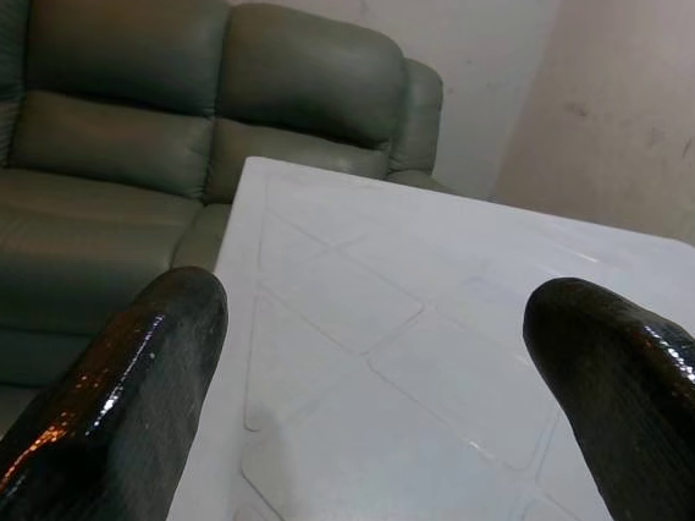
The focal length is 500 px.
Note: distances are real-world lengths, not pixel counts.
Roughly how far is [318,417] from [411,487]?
0.056m

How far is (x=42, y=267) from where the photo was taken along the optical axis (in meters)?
0.887

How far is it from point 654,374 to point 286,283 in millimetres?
323

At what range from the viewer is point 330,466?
223 mm

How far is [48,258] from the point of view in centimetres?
89.2

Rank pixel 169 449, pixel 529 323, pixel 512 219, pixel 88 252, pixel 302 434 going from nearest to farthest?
pixel 169 449 → pixel 529 323 → pixel 302 434 → pixel 512 219 → pixel 88 252

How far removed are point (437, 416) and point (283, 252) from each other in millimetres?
212

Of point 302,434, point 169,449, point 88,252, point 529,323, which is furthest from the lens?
point 88,252

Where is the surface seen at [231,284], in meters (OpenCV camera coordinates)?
(-0.083, 0.017, 0.357)

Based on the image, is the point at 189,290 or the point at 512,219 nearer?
the point at 189,290

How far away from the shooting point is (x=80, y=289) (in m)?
0.906

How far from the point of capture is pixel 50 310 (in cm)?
91.6

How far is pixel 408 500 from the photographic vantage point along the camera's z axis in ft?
0.706

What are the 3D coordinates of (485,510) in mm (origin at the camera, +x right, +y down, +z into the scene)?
(61, 110, 220)

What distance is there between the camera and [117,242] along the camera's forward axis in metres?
0.958

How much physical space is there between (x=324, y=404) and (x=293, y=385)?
0.065ft

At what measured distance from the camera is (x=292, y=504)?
0.200 m

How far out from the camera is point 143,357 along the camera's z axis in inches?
2.64

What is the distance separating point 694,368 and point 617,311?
1.6 cm

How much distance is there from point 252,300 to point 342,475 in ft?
0.504

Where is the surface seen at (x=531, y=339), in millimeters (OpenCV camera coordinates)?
(38, 16, 103)

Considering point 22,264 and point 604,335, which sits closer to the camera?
point 604,335

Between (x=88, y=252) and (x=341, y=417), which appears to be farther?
(x=88, y=252)
